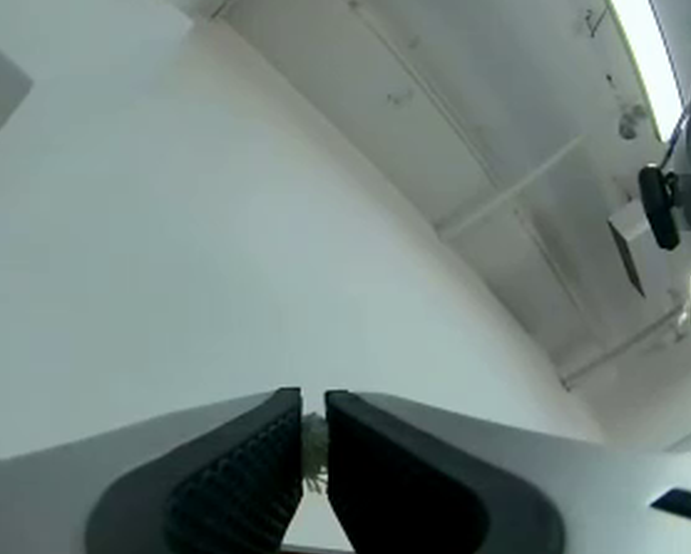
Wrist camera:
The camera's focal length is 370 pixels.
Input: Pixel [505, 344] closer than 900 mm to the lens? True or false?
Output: False
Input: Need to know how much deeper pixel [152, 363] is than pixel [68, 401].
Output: 108 mm
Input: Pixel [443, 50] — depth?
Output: 1732 mm
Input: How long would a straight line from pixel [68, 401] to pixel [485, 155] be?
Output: 2299 mm
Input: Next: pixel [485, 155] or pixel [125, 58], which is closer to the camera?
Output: Pixel [125, 58]
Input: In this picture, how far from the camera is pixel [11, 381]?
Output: 294 mm
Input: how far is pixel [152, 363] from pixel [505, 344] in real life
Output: 2110 mm
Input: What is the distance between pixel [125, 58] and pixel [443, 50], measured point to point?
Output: 1800 mm
